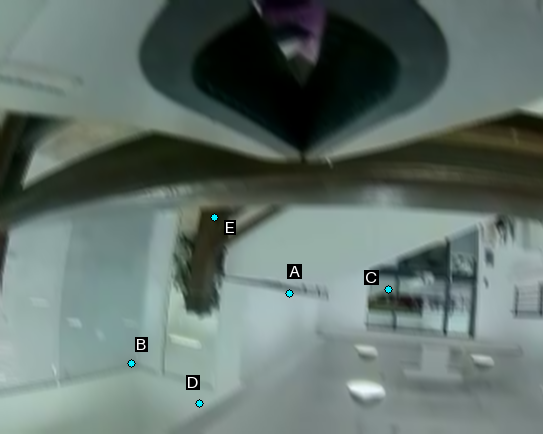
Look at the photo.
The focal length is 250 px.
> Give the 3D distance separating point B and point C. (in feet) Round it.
Around 22 feet.
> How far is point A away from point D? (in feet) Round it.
About 8 feet apart.
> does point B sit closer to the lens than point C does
yes
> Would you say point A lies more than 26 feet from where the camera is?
no
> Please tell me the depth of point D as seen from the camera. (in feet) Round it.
8 feet.
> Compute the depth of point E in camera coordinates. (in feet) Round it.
6 feet.
